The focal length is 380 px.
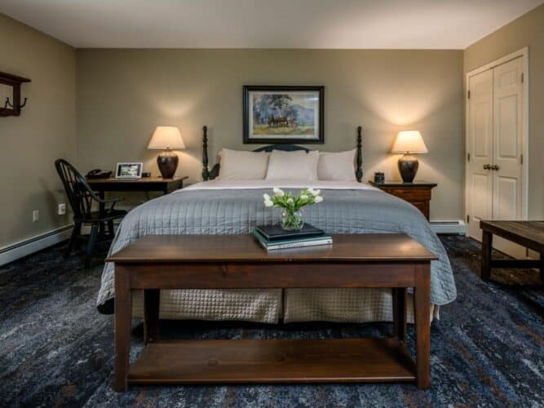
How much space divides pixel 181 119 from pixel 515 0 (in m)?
3.53

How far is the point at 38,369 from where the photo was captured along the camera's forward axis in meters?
1.75

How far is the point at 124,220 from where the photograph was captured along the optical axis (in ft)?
7.36

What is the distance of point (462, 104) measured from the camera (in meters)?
4.55

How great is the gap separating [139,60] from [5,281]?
285 cm

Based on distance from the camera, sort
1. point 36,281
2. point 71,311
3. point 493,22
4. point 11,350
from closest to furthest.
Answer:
point 11,350, point 71,311, point 36,281, point 493,22

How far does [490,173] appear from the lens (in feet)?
13.1

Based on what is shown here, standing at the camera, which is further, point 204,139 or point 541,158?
point 204,139

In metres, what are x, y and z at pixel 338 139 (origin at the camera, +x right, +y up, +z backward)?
(0.82, 0.79, -4.62)

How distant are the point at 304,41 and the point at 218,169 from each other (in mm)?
1767

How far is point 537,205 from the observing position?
10.7ft

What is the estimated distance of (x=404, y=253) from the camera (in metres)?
1.54

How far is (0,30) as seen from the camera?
3.47m

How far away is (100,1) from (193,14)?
770mm

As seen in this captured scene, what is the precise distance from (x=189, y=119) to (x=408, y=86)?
269cm

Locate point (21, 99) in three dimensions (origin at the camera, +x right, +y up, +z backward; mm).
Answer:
(-2440, 1014, -3724)

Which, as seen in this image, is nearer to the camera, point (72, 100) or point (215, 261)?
point (215, 261)

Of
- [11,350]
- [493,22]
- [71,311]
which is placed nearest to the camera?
[11,350]

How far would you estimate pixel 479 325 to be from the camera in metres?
2.16

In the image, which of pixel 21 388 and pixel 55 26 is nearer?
pixel 21 388

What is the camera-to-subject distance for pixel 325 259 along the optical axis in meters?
1.49

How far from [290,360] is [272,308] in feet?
1.40

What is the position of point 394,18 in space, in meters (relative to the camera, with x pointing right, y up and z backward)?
(1.15, 1.75, -3.54)
